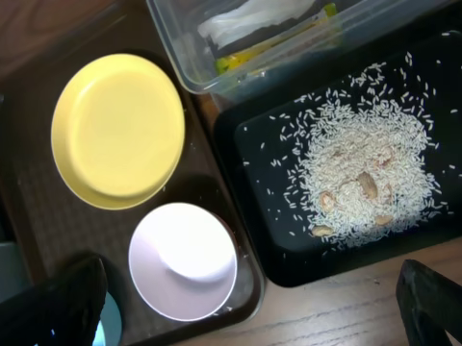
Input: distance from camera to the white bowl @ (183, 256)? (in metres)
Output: ~0.361 metres.
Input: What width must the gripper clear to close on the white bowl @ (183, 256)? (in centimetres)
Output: ~11.5 centimetres.
